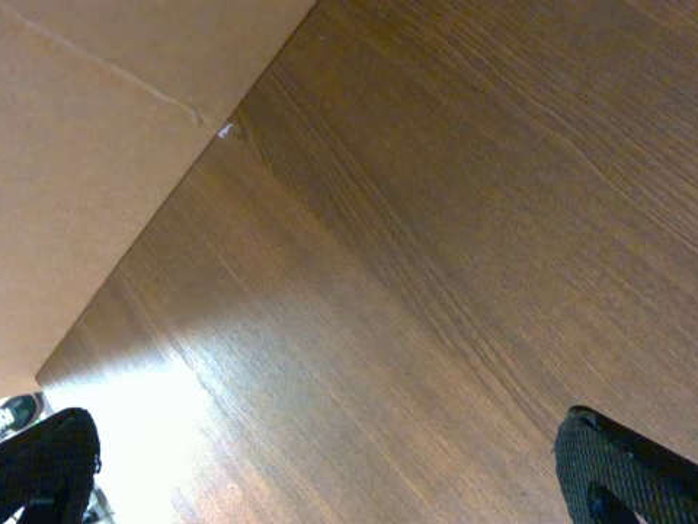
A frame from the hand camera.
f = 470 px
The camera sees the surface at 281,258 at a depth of 44.0 centimetres.
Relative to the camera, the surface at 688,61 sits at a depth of 33.4 centimetres.
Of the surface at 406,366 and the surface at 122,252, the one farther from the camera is the surface at 122,252.
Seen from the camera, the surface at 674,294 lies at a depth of 32.9 centimetres.
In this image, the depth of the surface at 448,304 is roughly 38.3 centimetres.
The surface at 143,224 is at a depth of 49.5 centimetres.
